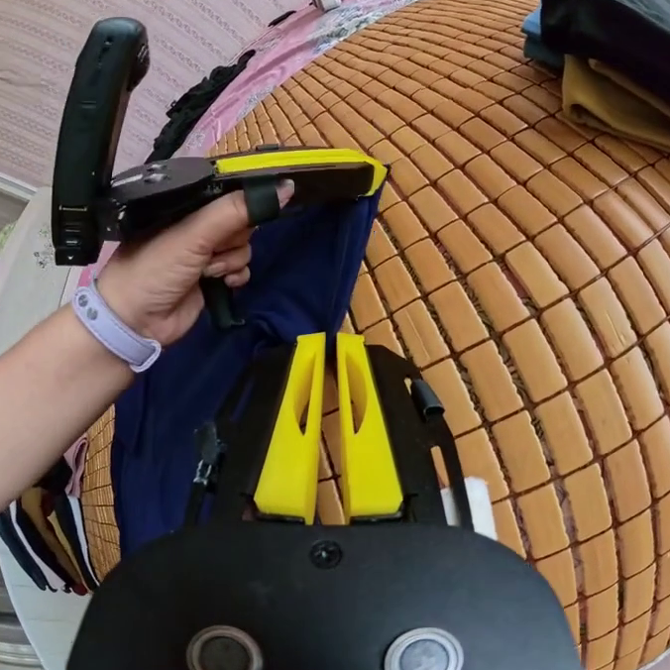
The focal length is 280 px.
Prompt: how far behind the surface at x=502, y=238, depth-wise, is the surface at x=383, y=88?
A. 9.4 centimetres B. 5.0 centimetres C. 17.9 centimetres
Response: A

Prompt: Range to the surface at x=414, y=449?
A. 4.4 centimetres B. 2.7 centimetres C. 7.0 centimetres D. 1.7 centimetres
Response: C

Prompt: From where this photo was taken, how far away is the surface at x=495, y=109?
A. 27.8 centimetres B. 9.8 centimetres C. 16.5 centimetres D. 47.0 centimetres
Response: C

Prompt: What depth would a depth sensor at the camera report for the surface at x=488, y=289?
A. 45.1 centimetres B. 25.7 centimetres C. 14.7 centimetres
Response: C

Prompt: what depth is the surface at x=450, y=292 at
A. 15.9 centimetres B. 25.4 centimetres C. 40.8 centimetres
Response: A

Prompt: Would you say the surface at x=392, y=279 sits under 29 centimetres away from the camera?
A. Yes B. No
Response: A

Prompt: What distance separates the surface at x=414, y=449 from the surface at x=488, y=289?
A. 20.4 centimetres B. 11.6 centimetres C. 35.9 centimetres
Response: B

